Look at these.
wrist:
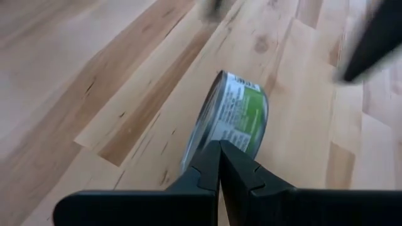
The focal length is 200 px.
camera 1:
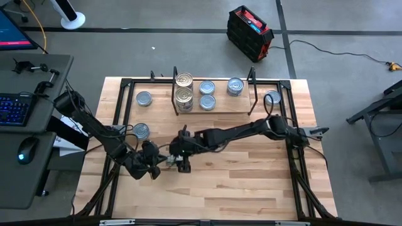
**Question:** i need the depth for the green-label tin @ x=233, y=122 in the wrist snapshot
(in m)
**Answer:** 0.116 meters

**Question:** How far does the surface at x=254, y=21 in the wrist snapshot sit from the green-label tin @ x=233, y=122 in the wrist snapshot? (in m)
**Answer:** 0.237 meters

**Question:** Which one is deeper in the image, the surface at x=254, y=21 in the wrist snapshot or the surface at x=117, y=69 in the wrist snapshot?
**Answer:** The surface at x=254, y=21 in the wrist snapshot

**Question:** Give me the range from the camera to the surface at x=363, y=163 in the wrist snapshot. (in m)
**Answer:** 0.227 meters

